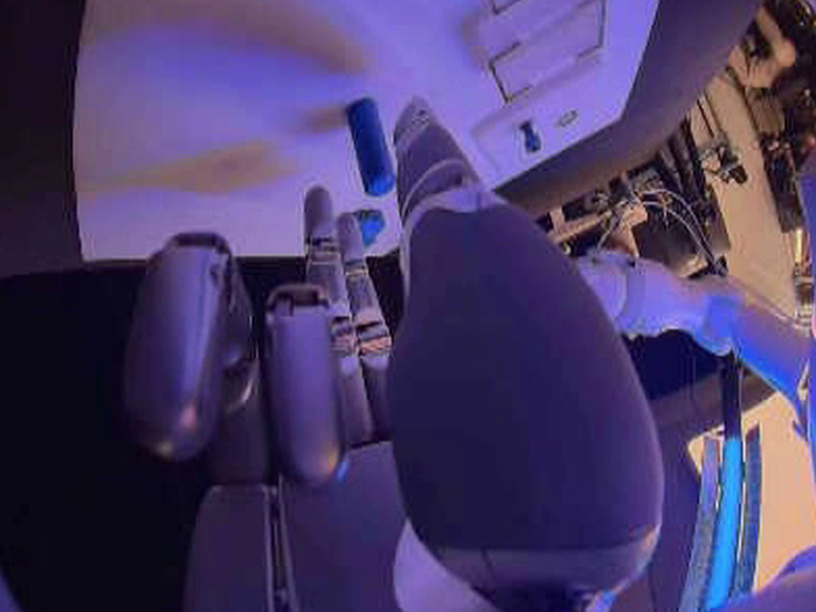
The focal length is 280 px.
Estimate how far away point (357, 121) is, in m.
0.13
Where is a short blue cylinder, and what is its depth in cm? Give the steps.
Position in the image: (375, 161)
Endpoints: (360, 101), (383, 194)
Apparent span = sqrt((383 - 360)**2 + (194 - 101)**2) = 96 px
True span ~ 4.2 cm
Depth = focal length * true span / apparent span = 280 * 4.2 / 96 = 12.2 cm
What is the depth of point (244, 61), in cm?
8.7
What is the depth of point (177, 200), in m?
0.13
